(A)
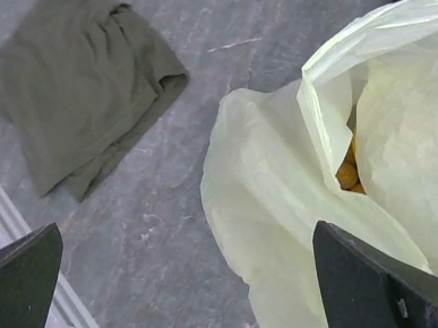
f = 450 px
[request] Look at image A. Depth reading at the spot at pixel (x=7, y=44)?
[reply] Approximately 64 centimetres.
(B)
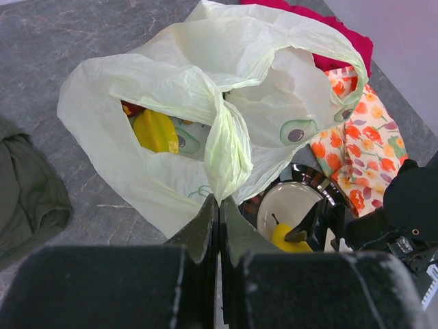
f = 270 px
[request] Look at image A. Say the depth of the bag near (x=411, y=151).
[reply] I'd say 28 centimetres.
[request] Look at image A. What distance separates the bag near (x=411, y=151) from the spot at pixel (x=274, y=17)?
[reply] I'd say 31 centimetres.
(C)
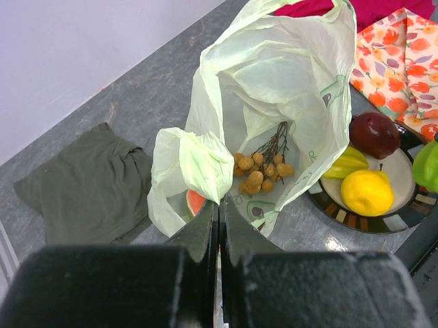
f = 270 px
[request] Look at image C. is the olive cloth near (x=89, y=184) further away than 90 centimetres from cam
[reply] Nope
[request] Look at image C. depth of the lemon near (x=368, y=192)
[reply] That's 40 centimetres.
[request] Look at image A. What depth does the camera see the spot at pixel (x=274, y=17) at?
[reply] Estimated at 54 centimetres.
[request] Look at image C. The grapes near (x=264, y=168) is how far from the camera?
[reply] Maybe 49 centimetres.
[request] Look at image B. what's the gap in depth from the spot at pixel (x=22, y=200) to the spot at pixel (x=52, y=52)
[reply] Close to 10 centimetres.
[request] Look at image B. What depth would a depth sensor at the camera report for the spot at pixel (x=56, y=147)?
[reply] About 39 centimetres.
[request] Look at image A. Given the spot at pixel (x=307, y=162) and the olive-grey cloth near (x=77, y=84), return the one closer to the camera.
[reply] I'd say the spot at pixel (x=307, y=162).
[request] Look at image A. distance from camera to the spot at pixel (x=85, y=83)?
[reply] Approximately 57 centimetres.
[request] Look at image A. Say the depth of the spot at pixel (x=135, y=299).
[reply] The depth is 54 centimetres.
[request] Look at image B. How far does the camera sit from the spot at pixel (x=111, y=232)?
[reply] Somewhere near 38 centimetres.
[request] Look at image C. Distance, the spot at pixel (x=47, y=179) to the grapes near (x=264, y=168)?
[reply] approx 44 centimetres
